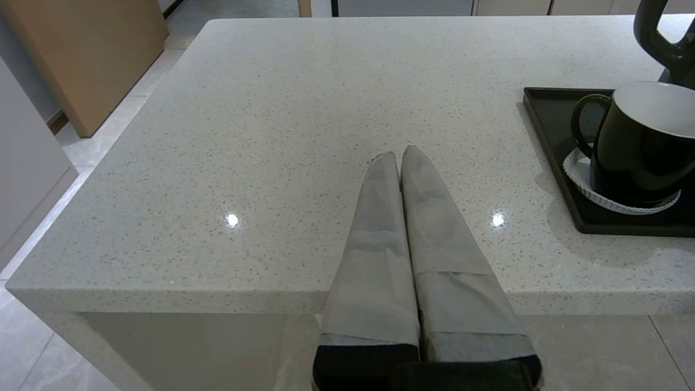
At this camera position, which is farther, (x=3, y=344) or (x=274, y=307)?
(x=3, y=344)

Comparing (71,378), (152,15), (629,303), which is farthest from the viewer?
(152,15)

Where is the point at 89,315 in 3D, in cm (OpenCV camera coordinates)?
(-23.9, 11.1, 38.1)

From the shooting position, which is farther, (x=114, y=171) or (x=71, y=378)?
(x=71, y=378)

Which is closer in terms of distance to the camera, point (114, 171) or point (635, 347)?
point (114, 171)

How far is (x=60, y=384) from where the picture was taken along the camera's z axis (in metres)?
0.958

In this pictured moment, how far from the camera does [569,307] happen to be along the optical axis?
1.097 ft

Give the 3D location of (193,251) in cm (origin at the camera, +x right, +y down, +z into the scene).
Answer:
(-13.6, 4.9, 36.2)

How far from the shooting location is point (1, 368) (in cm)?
97.6

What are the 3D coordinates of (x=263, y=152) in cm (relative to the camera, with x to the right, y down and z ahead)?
(-9.5, -4.9, 45.8)

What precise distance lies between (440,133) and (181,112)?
324 millimetres

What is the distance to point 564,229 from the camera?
0.371m

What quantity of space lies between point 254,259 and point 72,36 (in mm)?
1672

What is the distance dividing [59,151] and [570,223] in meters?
1.578

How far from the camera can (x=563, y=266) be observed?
342 millimetres

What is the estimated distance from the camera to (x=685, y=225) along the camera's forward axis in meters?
0.361

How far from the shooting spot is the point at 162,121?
0.506 meters

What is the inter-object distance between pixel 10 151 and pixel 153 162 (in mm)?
1093

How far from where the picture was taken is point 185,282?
34.0cm

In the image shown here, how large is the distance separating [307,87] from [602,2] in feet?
5.918

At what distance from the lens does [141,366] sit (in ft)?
1.498

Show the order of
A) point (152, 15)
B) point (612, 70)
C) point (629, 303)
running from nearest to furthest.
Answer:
point (629, 303), point (612, 70), point (152, 15)

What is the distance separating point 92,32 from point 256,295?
181.1 cm
